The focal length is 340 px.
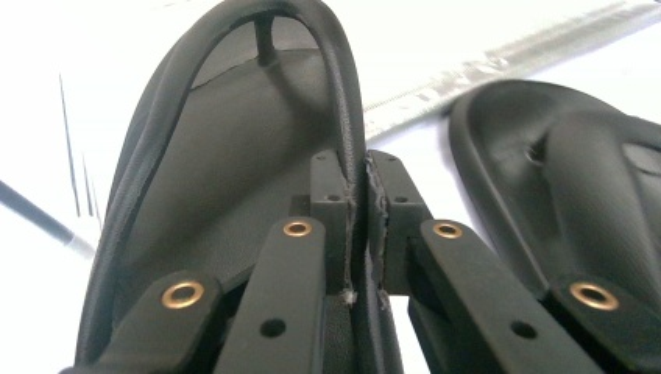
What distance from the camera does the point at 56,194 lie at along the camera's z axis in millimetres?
190

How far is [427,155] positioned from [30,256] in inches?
8.68

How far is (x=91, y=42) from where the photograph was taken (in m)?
0.266

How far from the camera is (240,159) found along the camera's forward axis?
15.1 centimetres

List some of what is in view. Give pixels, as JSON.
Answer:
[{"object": "sole", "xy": [234, 156]}]

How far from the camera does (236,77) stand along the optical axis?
0.177m

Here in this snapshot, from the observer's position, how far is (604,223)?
115mm

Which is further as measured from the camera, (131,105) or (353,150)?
(131,105)

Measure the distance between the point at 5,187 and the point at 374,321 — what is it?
0.135m

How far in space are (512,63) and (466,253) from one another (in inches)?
9.13

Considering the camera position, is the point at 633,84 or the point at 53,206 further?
the point at 633,84

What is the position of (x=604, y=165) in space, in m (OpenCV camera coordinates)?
(0.100, -0.008, 0.123)

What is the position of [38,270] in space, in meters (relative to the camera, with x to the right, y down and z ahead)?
(-0.145, 0.041, 0.166)

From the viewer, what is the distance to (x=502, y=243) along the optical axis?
157mm

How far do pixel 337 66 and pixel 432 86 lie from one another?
0.430ft

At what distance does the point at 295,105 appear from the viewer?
0.163 m

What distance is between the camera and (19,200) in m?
0.123

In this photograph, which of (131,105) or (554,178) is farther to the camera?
(131,105)
